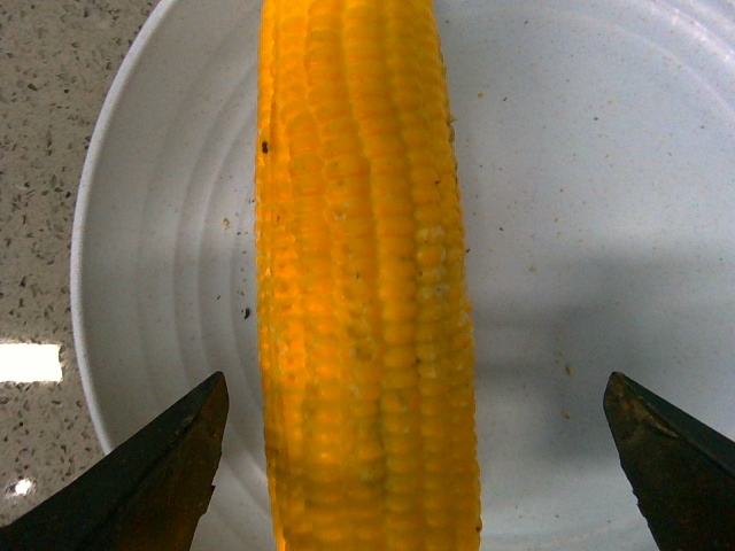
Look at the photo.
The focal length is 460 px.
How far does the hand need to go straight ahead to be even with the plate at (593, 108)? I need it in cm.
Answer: 5.9 cm
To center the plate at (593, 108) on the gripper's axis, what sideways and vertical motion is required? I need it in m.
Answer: right by 0.055 m, up by 0.048 m
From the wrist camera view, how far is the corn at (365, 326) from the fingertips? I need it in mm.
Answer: 23 mm
